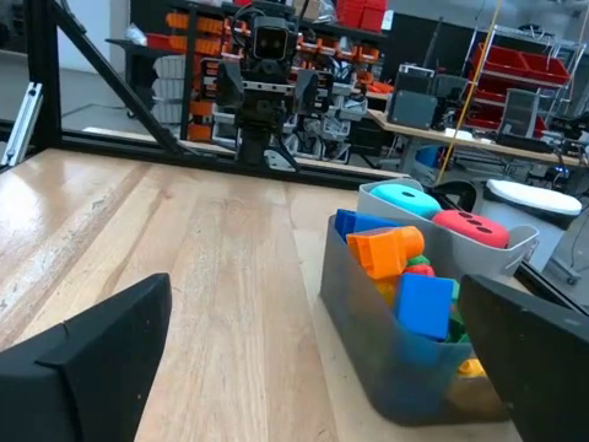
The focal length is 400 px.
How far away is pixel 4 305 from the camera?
0.311 metres

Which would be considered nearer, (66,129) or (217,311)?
(217,311)

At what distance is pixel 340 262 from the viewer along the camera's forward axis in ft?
1.172

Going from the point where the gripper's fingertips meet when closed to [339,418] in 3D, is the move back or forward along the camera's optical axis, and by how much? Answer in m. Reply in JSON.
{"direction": "forward", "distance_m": 0.169}

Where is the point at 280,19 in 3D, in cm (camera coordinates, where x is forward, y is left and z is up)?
(53.4, 2.0, 27.2)

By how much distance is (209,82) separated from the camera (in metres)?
0.543

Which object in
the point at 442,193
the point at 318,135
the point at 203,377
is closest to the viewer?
the point at 203,377

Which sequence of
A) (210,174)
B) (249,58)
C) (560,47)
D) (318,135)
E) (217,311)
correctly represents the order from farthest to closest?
1. (560,47)
2. (318,135)
3. (210,174)
4. (249,58)
5. (217,311)

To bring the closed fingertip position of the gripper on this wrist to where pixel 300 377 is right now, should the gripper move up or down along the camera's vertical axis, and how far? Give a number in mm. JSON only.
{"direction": "down", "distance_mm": 102}

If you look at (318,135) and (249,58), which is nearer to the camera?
(249,58)

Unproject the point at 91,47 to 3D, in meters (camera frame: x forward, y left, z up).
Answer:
(0.633, 0.332, 0.284)

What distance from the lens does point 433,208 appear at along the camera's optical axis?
0.490 meters

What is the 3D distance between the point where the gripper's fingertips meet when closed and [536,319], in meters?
0.051

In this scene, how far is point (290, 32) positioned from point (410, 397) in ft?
1.519

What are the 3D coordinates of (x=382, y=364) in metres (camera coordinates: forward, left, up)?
(0.279, -0.061, -0.100)

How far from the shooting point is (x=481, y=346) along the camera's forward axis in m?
0.098

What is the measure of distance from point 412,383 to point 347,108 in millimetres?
2128

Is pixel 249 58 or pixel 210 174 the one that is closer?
pixel 249 58

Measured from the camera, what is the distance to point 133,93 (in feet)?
2.206

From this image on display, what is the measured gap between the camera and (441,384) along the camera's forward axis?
265mm

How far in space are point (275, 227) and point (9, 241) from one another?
1.015ft

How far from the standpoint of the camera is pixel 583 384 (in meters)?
0.070

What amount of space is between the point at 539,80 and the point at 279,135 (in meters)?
5.001

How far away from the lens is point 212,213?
1.821ft

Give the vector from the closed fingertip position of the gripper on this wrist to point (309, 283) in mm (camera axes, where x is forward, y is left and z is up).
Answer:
(327, -10, -49)

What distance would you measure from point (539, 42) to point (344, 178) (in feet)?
17.596

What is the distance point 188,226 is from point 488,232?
35.2 centimetres
